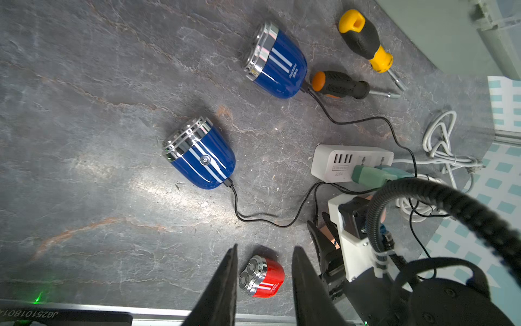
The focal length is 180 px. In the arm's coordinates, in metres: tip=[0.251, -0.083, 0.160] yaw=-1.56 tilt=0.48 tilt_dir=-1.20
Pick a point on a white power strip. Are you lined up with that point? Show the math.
White power strip: pixel (327, 166)
Spot straight below the gripper: (215, 177)
Gap right in the picture ≈ 0.160 m
Gap up in the picture ≈ -0.014 m (measured parallel to the ground, though from here the point appears above the landing spot)
Picture right, in the arm's axes = (cos(yaw), sin(yaw)) = (cos(-1.56), sin(-1.56)) = (0.011, -1.000)
Picture up, in the arm's axes = (-sin(yaw), cos(yaw)) = (1.000, 0.011)
Move = gap right * picture right + gap up * picture up = 0.160 * (0.011, -1.000) + (-0.014) * (1.000, 0.011) = (-0.012, -0.160) m
Target = tip + move = (0.251, -0.083) + (-0.012, -0.160) = (0.239, -0.243) m
Length of the move = sqrt((-0.012)^2 + (-0.160)^2) = 0.160 m
Lined up (within 0.02 m)? 0.160 >= 0.02, so no
